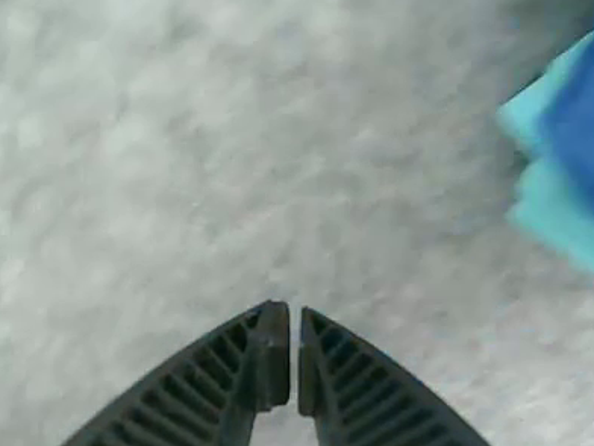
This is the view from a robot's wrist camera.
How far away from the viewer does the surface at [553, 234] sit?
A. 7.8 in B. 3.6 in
A
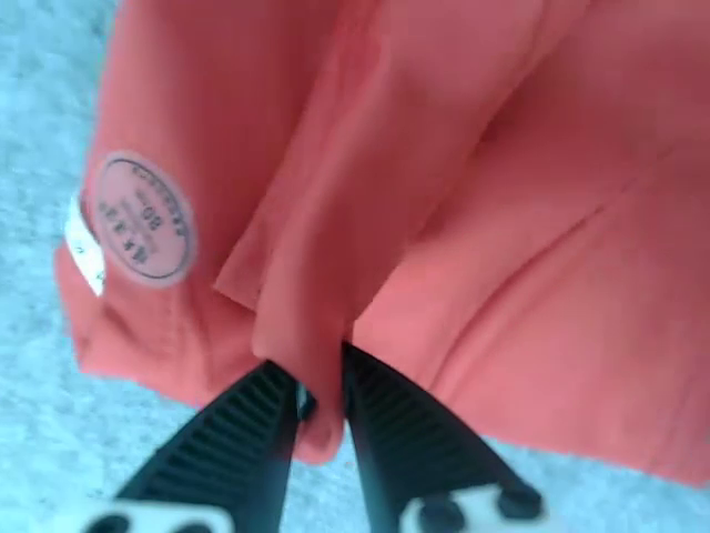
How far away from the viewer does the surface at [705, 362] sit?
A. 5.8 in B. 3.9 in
A
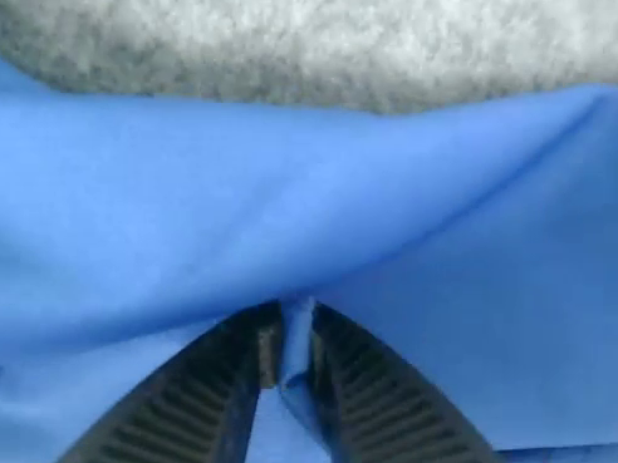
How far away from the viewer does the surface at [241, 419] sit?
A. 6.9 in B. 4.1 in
B
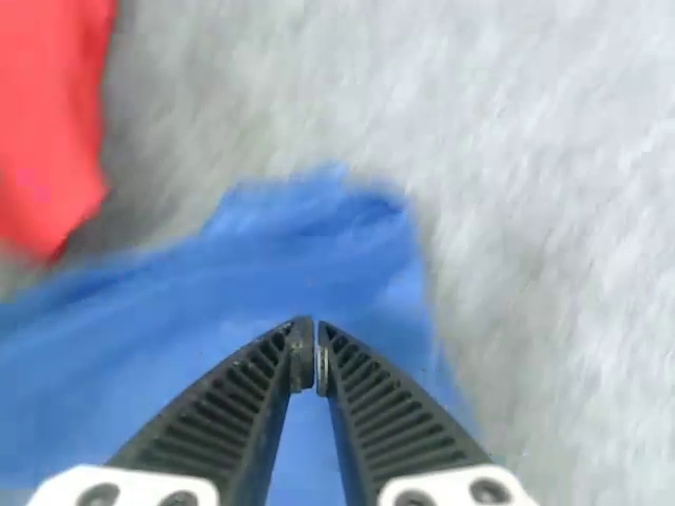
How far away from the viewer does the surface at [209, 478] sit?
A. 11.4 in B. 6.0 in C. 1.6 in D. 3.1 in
D
